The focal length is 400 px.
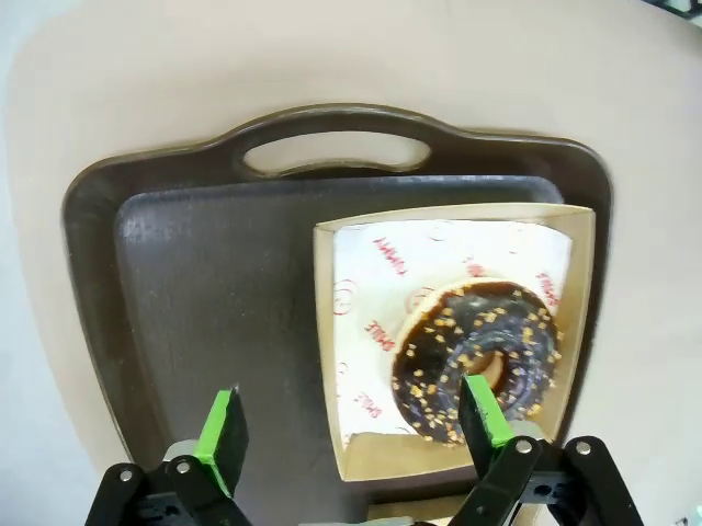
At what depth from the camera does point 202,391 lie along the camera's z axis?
220mm

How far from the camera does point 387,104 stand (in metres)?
0.182

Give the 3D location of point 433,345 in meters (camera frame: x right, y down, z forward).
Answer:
(0.038, 0.035, 0.174)

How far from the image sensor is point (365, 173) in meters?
0.189

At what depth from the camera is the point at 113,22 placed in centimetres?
16.1

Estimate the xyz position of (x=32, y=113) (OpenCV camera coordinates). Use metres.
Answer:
(-0.194, -0.094, 0.172)

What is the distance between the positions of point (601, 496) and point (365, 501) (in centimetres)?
21.9

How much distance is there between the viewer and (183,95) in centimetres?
17.7

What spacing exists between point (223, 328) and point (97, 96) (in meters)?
0.150

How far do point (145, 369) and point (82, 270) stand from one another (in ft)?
0.241

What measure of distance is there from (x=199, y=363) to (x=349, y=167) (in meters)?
0.139

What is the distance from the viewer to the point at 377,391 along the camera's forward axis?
203 millimetres

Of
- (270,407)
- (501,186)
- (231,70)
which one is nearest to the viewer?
(231,70)

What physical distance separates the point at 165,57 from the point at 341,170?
0.112 meters

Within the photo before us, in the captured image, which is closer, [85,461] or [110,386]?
[110,386]

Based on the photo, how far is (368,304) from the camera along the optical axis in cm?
18.7

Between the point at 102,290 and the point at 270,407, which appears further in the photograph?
the point at 270,407

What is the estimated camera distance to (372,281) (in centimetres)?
18.3

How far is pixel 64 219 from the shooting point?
16.7 centimetres

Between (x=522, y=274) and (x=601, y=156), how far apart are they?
93 mm

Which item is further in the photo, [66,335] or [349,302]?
[66,335]

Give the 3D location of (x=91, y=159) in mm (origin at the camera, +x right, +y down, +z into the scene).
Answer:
(-145, -61, 183)

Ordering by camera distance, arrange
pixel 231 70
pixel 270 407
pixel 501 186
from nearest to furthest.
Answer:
1. pixel 231 70
2. pixel 501 186
3. pixel 270 407
